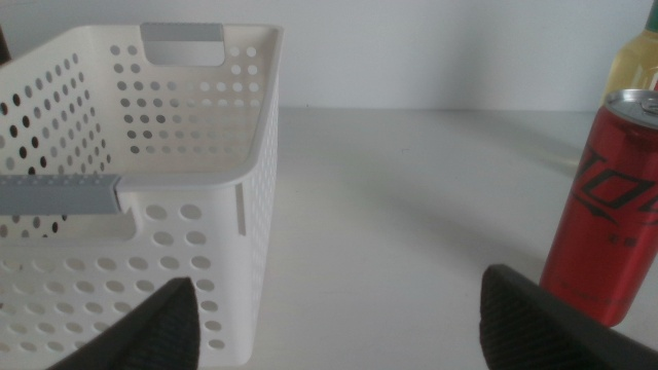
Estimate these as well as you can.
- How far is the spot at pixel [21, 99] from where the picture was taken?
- 32.4cm.
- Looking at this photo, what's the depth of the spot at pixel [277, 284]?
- 34.5cm.
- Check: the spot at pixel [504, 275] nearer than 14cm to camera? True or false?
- True.
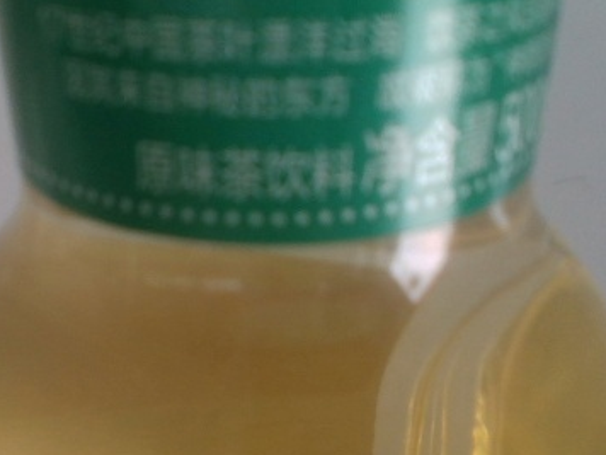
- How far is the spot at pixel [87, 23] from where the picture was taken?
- 32.0cm.
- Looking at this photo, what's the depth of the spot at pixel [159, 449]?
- 24.1cm.
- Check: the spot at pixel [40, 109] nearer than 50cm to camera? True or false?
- True.
